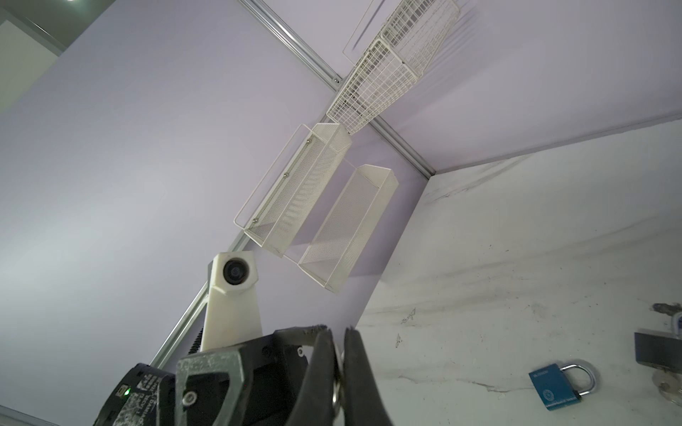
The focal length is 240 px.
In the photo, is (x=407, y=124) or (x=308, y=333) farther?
(x=407, y=124)

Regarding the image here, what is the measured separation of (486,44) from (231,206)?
0.644m

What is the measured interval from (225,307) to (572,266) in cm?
45.8

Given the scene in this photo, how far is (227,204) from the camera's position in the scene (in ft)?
2.048

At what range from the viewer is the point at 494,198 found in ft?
1.740

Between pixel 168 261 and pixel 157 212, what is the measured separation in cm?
11.5

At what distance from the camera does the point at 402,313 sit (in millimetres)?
566

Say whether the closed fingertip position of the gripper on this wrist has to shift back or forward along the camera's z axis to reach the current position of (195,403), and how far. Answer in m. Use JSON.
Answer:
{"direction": "forward", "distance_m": 0.042}

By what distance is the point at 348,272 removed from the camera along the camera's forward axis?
59.2cm

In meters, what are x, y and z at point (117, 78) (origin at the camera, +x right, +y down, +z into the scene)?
(-0.522, -0.284, 0.567)

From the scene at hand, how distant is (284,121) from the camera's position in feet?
2.235

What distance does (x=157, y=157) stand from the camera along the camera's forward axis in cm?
58.3

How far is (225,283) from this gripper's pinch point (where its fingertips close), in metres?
0.139

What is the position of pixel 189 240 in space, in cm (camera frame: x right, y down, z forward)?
(-36.7, 8.1, 59.3)

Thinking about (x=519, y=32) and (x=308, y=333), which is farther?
(x=519, y=32)

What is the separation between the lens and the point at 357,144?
2.516 feet

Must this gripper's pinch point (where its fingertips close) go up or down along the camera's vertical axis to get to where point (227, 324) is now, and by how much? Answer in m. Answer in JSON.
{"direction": "down", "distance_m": 0.036}

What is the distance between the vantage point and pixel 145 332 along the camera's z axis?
556mm

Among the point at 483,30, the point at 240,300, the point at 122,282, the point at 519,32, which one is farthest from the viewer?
the point at 122,282

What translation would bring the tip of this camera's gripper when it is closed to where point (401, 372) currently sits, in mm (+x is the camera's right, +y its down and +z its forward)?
(131, 262, 385)

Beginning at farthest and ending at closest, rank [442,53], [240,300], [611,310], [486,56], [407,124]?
[407,124], [442,53], [486,56], [611,310], [240,300]

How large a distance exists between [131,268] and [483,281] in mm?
759

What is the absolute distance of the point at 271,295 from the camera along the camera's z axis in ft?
2.148

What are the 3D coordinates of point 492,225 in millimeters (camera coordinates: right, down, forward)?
(325, 37, 499)

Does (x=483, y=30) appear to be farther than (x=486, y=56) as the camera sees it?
No

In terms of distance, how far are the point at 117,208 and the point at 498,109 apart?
0.886 metres

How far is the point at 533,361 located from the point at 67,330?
86.9 cm
